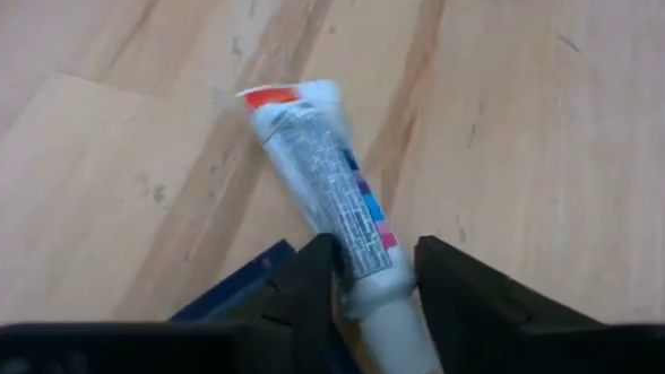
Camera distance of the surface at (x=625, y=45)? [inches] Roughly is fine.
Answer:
6in
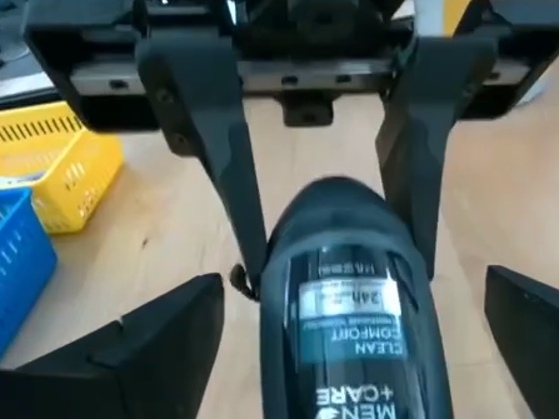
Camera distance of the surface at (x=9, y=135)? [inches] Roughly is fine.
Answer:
15in
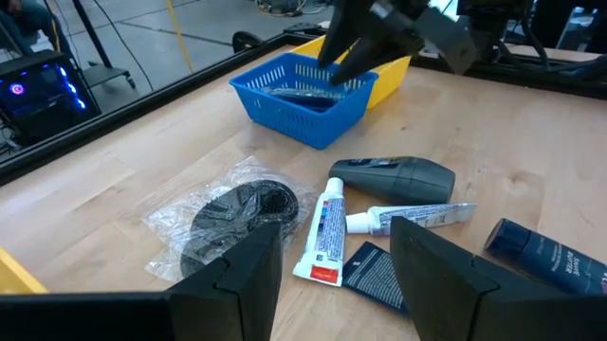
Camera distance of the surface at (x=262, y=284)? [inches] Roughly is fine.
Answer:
3in
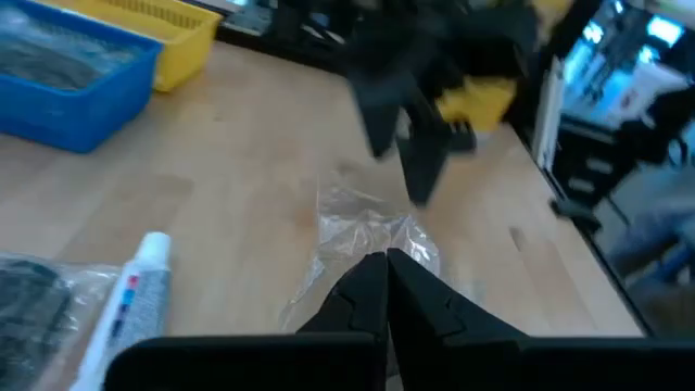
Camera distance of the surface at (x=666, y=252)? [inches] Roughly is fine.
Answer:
28in
